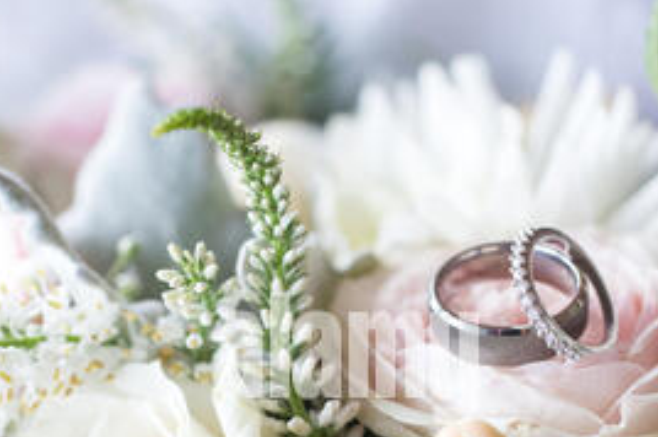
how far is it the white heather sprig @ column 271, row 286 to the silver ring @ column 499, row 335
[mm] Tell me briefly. Around 30 mm, point to point.
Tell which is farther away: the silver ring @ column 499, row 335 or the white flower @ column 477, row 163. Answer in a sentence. The white flower is farther.
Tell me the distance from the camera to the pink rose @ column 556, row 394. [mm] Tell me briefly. About 204 mm from the camera.
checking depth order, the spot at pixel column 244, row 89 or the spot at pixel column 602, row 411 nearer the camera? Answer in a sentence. It looks like the spot at pixel column 602, row 411 is nearer.
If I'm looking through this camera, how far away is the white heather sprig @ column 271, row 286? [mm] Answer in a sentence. The depth is 201 mm.
